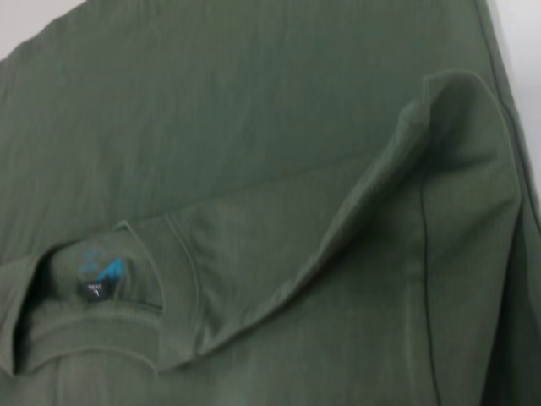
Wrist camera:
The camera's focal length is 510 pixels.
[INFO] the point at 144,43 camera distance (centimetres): 41.5
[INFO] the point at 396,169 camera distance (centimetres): 23.8
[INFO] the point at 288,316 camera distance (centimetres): 25.1
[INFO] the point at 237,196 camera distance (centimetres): 29.8
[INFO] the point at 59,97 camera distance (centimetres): 46.7
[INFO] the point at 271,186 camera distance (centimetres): 28.6
